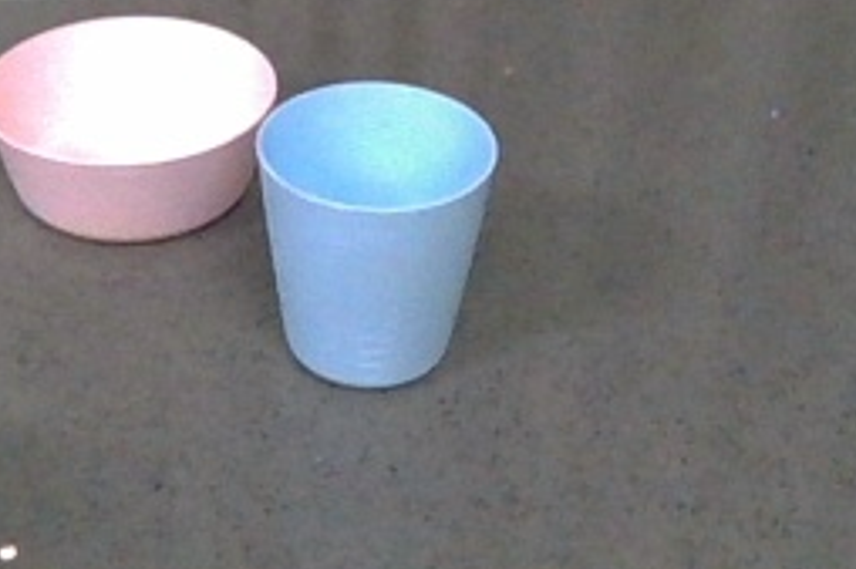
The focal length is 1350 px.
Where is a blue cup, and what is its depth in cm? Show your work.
Pixel: (375, 170)
Endpoints: (377, 82), (377, 385)
Size in the image = 385 − 82 = 303 px
Physical size ≈ 10.4 cm
Distance from the camera = focal length × physical size ÷ size in the image = 1350 × 10.4 ÷ 303 = 46.3 cm
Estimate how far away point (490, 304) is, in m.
0.492
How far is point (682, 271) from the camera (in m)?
0.506
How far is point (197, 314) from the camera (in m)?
0.489
